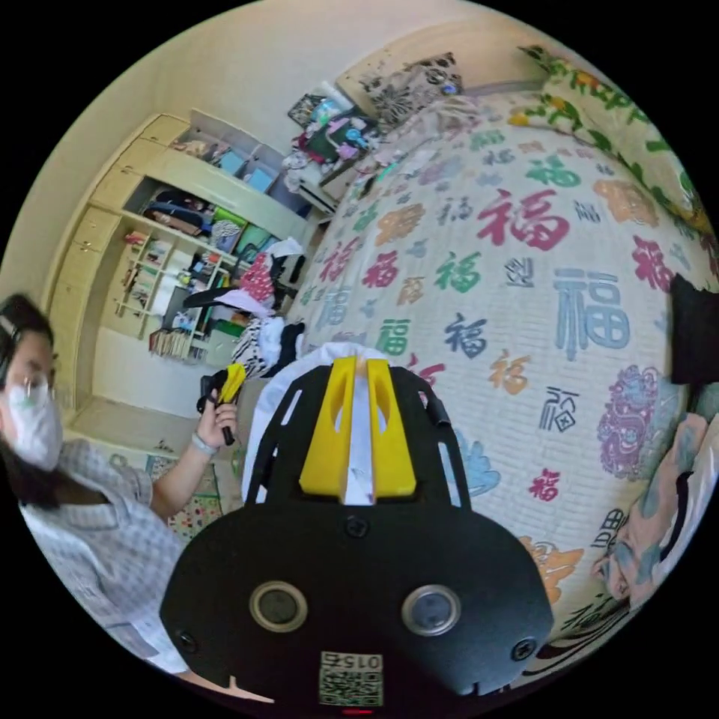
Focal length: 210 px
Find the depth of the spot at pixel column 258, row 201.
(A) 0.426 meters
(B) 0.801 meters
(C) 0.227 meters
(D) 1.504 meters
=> D
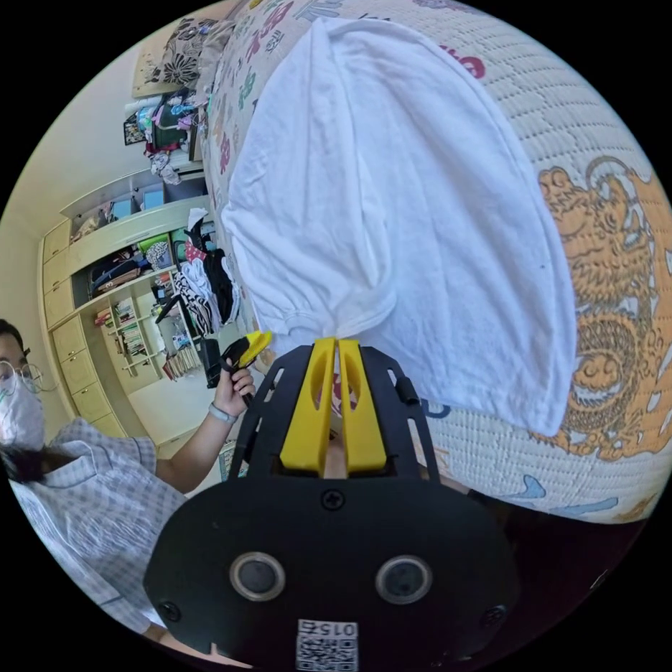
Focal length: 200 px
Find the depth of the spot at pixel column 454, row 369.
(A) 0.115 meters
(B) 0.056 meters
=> A
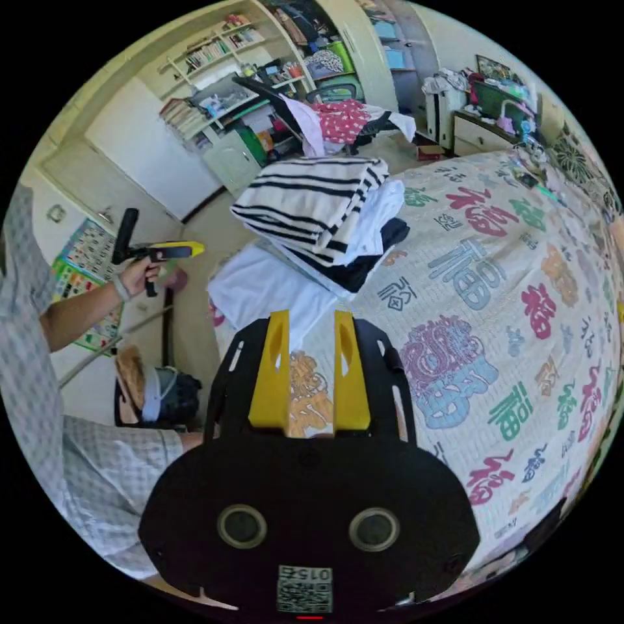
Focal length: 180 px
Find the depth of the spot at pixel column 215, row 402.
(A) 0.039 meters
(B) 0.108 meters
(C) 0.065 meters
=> C
